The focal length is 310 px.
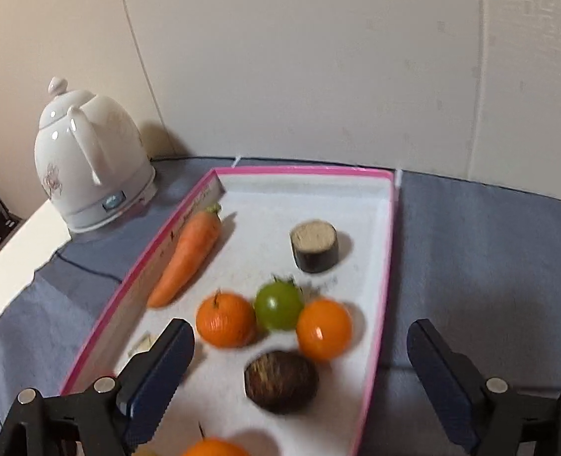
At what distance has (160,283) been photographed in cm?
23.1

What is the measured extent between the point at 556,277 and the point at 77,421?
297 mm

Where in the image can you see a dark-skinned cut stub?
[314, 246]

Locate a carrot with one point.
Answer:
[187,259]

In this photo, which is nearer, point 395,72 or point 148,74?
point 395,72

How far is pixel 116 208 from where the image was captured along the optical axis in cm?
32.8

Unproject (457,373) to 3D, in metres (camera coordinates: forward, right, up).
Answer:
(0.068, 0.049, -0.041)

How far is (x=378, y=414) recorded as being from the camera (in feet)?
0.465

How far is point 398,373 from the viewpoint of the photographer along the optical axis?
15.7 cm

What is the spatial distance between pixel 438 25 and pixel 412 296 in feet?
0.736

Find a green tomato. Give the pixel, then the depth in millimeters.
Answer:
(279, 305), 181 millimeters

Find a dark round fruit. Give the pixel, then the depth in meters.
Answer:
[281, 380], 0.148 meters

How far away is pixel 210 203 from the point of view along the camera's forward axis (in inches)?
12.55

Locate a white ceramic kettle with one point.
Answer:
[88,167]

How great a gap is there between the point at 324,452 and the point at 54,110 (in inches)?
16.27

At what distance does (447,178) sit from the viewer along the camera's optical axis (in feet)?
0.932

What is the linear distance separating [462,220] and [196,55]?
1.097ft

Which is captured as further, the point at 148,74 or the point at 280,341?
the point at 148,74

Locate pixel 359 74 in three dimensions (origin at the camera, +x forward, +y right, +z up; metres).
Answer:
(0.256, 0.072, 0.146)

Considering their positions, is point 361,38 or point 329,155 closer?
point 361,38

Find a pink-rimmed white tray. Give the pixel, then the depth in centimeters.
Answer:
[383, 276], 18.1 centimeters

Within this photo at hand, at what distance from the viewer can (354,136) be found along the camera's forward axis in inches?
11.94

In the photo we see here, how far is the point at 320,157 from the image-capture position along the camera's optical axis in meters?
0.339
